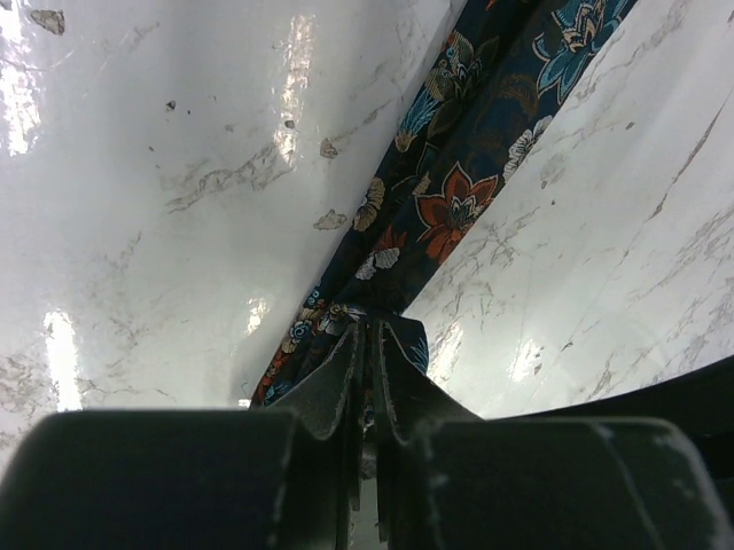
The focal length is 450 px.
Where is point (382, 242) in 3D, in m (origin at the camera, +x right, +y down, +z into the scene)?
(0.003, -0.011, 0.150)

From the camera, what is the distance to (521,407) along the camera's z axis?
0.962ft

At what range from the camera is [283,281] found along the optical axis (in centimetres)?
15.8

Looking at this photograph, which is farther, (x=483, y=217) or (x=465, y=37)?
(x=483, y=217)

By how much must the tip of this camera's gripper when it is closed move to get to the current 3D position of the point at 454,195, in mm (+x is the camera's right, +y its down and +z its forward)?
(28, -45, -3)

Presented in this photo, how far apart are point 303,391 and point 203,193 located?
0.231 feet

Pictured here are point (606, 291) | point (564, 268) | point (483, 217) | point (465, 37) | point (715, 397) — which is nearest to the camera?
point (715, 397)

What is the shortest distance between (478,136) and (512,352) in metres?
0.15

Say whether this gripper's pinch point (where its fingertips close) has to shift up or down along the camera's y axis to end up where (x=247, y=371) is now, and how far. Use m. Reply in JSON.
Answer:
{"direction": "down", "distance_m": 0.019}

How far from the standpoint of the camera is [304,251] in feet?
0.51

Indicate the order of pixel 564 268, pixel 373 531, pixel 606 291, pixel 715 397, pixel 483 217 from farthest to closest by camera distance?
pixel 373 531
pixel 606 291
pixel 564 268
pixel 483 217
pixel 715 397

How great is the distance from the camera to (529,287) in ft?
0.71

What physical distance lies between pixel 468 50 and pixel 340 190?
0.06m

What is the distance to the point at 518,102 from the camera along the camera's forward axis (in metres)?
0.14

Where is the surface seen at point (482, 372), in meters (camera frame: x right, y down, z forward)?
(0.060, 0.053, 0.248)

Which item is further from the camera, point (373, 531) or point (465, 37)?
point (373, 531)

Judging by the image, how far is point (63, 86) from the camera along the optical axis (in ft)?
0.33

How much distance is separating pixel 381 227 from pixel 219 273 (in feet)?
0.18

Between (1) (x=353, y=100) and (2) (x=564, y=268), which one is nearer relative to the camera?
(1) (x=353, y=100)

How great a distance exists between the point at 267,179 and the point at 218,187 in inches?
0.56

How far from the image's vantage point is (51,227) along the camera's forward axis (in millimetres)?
118

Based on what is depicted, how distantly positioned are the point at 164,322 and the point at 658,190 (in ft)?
0.73

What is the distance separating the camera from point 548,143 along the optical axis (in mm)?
169

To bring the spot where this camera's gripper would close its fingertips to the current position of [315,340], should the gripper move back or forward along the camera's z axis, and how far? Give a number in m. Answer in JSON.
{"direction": "forward", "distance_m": 0.023}

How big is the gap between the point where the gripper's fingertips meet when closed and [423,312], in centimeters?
5.4

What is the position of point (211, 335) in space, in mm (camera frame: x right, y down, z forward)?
(-58, 21, 160)

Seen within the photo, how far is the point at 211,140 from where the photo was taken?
0.12 meters
